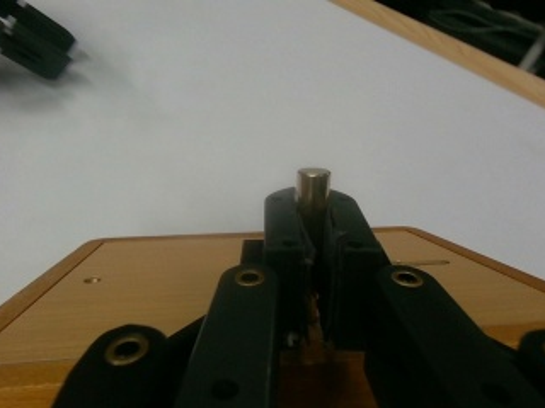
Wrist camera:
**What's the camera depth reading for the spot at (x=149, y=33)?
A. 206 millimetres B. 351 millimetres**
B

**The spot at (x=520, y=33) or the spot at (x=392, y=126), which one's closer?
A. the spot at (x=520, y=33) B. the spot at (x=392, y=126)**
B

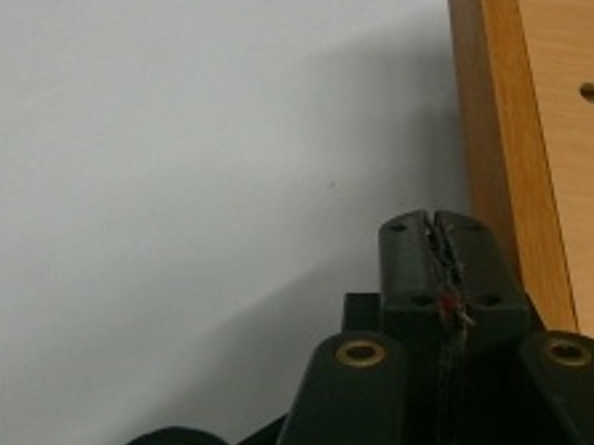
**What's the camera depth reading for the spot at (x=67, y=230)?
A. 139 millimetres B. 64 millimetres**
A

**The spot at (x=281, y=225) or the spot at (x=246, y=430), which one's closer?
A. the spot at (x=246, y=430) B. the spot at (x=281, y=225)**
A

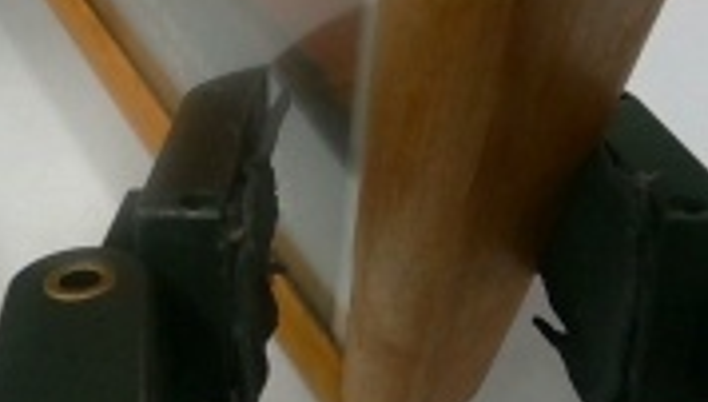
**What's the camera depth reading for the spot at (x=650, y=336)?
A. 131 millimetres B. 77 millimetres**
B

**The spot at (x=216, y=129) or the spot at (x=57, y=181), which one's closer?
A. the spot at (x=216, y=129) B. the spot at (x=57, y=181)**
A

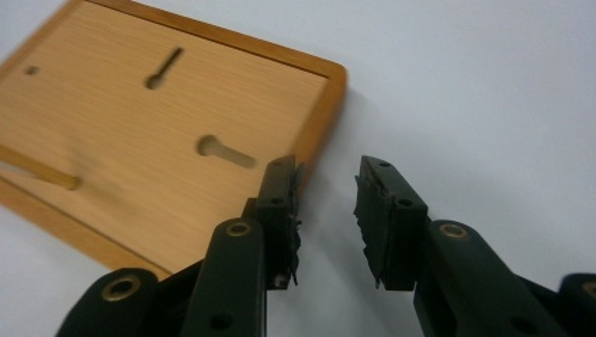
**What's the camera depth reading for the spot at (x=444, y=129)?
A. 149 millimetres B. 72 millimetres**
A

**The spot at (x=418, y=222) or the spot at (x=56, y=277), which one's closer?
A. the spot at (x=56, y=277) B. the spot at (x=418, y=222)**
B

